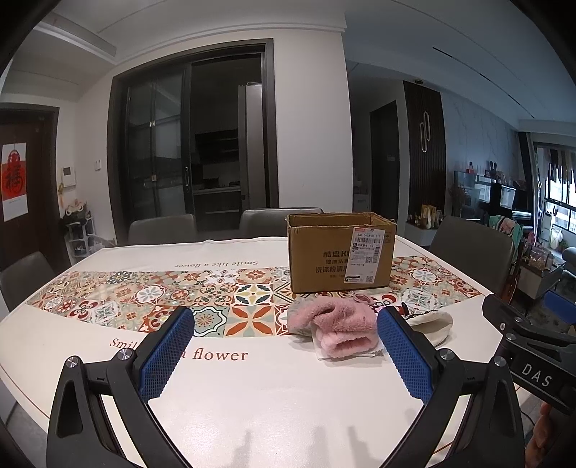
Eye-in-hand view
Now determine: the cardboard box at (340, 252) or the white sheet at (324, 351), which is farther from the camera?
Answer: the cardboard box
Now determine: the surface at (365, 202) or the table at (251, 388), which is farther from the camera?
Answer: the surface at (365, 202)
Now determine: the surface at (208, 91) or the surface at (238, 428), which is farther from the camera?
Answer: the surface at (208, 91)
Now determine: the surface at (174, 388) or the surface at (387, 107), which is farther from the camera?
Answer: the surface at (387, 107)
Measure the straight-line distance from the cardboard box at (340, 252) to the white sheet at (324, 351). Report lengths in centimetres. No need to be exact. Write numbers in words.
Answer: twenty-one centimetres
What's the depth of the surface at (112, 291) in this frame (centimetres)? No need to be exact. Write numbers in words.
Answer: forty-eight centimetres
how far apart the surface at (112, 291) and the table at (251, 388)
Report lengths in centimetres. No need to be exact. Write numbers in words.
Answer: fifty centimetres
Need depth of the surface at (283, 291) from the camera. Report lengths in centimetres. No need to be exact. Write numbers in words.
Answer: fifty centimetres
